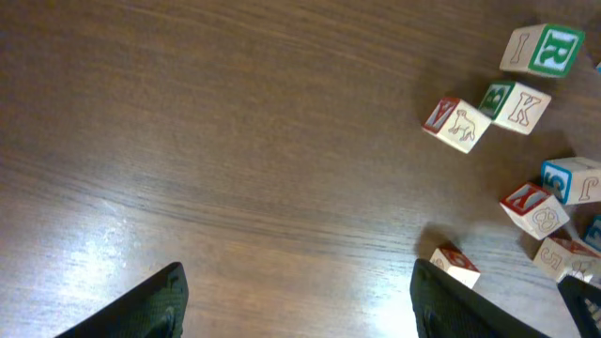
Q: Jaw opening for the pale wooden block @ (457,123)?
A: 3.9 centimeters
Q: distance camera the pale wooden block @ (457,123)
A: 22.1 centimeters
